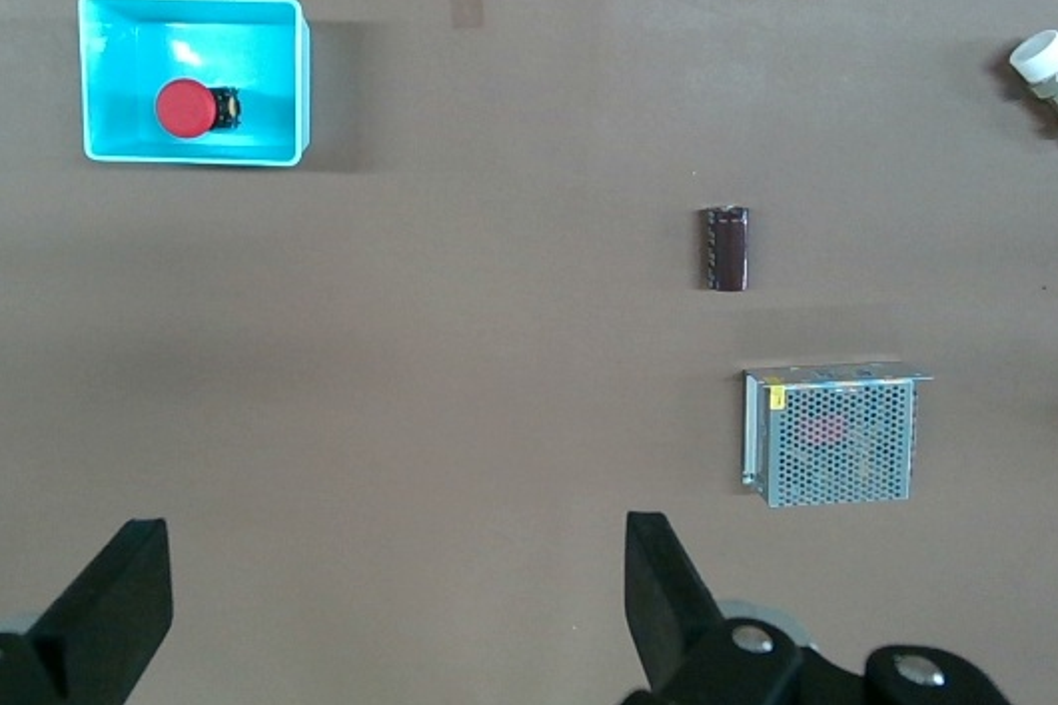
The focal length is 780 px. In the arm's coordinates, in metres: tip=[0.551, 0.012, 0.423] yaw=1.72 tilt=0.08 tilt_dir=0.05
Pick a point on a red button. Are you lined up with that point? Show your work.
Red button: pixel (186, 102)
Where the gripper would land: (442, 228)
Offset right in the image ~ -0.163 m
Offset up in the image ~ 0.096 m
Image right, in the arm's axes = (cos(yaw), sin(yaw)) = (cos(1.72), sin(1.72)) = (-0.149, 0.989)
Image up, in the arm's axes = (-sin(yaw), cos(yaw)) = (-0.989, -0.149)
Move = offset right * image right + offset up * image up = -0.163 * (-0.149, 0.989) + 0.096 * (-0.989, -0.149) = (-0.071, -0.176) m
Target = tip + move = (0.551, 0.012) + (-0.071, -0.176) = (0.480, -0.164) m
Distance to move = sqrt((-0.071)**2 + (-0.176)**2) = 0.190 m
Lined up (within 0.02 m)? 0.190 >= 0.02, so no
